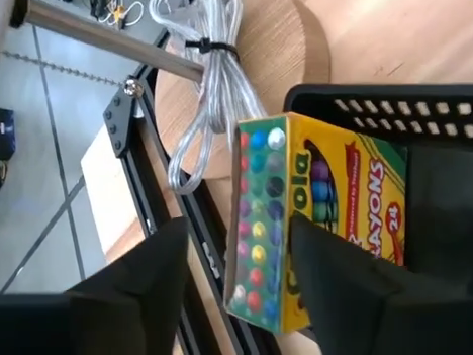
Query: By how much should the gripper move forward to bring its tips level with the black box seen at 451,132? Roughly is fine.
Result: 5cm
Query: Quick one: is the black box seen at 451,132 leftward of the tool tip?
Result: no
